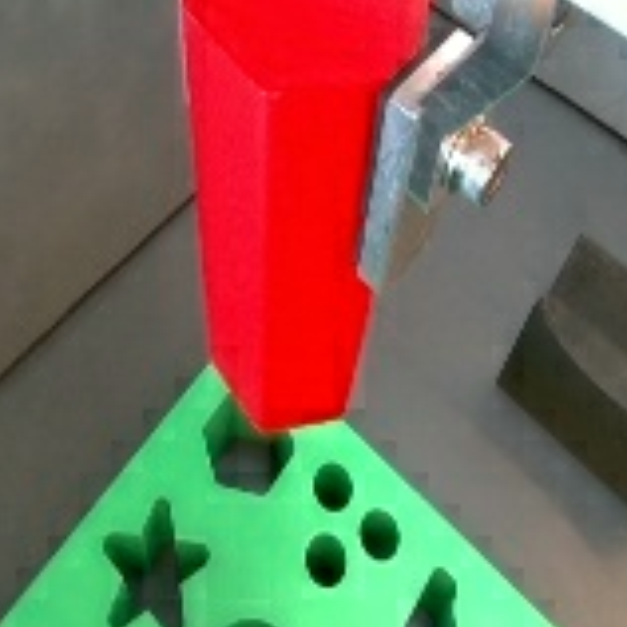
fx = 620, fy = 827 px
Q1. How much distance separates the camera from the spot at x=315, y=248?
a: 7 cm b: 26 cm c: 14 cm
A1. c: 14 cm

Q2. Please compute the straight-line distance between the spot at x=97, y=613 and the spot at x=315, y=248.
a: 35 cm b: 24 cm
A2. b: 24 cm

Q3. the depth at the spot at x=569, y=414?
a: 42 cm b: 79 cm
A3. a: 42 cm

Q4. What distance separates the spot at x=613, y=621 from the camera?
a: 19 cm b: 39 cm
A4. b: 39 cm

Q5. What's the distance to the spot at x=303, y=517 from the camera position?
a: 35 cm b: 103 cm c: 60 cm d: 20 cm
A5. a: 35 cm

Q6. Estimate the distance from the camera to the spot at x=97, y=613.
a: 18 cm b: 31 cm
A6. b: 31 cm

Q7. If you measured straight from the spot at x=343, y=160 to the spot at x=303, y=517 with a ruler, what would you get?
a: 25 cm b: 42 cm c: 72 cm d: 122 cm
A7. a: 25 cm

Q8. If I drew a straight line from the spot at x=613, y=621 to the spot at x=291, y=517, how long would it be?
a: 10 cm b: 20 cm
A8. b: 20 cm

